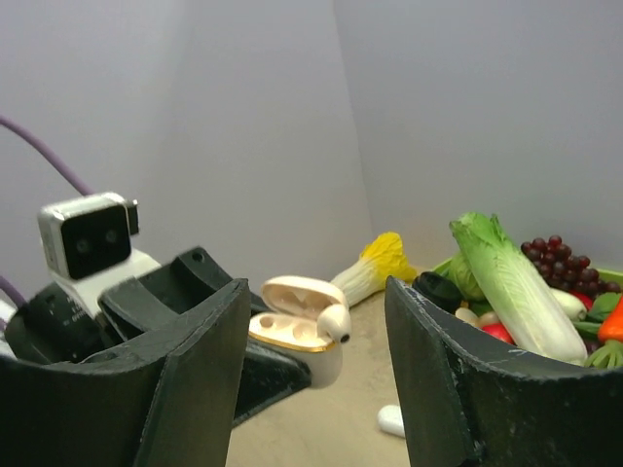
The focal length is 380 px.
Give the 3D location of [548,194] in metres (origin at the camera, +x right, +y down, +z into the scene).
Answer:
(0.398, -0.079, 0.658)

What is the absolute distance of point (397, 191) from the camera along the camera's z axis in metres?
0.938

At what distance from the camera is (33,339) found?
256 mm

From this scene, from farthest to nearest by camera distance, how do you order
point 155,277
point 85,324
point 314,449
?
point 314,449 → point 85,324 → point 155,277

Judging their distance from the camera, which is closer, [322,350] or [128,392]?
[128,392]

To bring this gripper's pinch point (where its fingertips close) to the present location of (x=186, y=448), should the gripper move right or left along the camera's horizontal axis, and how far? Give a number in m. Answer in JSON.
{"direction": "left", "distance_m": 0.026}

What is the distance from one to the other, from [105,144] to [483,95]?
0.673 m

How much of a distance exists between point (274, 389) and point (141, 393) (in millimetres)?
134

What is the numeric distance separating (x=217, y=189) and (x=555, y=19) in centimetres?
64.2

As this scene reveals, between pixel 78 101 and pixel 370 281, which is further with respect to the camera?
pixel 370 281

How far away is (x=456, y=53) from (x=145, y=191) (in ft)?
2.054

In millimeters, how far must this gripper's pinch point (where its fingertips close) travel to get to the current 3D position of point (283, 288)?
55

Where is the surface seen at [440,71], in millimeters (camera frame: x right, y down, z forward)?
(234, -324, 734)

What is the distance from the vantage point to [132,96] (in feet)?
2.210

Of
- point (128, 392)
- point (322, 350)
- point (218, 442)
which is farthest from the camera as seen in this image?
point (322, 350)

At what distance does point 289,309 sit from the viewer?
204 mm

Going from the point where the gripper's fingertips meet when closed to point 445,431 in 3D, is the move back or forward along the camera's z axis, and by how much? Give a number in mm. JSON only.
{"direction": "back", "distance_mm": 73}

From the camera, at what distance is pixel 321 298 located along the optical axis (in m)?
0.192

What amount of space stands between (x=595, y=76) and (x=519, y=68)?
0.375 ft

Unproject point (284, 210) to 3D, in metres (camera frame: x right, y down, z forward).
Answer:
(-0.080, -0.067, 0.888)

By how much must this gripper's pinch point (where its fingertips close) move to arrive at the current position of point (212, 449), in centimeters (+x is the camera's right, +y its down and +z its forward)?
(-2.6, 3.6, -5.2)

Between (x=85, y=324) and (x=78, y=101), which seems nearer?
(x=85, y=324)

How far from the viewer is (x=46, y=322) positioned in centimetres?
25.6

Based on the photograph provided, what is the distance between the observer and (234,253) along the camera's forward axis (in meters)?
0.828

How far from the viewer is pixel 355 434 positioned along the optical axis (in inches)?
21.21

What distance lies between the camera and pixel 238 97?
786mm

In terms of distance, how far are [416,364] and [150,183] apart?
713mm
